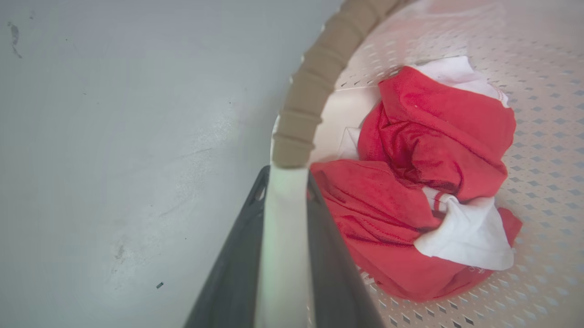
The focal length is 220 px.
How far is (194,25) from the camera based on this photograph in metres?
0.224

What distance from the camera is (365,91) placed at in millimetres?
221

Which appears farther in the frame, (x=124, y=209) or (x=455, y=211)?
(x=124, y=209)

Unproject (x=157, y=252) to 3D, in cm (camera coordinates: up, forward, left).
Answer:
(-11.0, 25.0, 15.3)

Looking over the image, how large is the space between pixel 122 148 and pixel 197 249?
0.451 ft

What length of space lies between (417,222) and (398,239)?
2.1 cm

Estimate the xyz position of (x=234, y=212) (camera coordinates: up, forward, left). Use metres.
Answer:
(-0.065, 0.257, 0.066)

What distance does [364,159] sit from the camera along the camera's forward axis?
0.720ft

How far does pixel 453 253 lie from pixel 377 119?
13.2 centimetres

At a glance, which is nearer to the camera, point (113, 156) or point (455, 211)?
point (455, 211)

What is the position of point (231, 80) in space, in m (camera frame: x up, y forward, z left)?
(0.080, 0.238, 0.065)

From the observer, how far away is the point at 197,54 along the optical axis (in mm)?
229

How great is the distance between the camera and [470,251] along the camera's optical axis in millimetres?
186

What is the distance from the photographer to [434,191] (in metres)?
0.176

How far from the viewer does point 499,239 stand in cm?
19.7

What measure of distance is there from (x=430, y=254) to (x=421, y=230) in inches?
0.78

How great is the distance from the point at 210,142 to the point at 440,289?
0.262 meters

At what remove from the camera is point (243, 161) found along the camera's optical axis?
9.90 inches

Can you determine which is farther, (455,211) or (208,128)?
(208,128)

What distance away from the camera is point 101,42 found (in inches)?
8.37

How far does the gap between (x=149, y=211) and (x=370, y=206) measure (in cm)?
23.0
